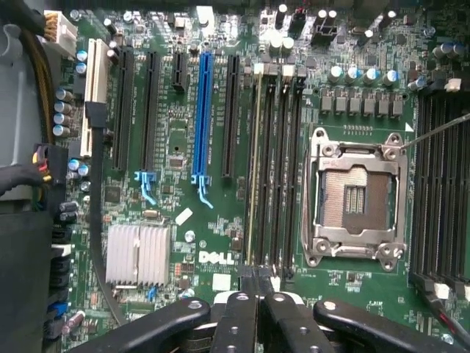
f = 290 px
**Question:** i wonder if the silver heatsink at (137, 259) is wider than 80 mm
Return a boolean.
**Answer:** false

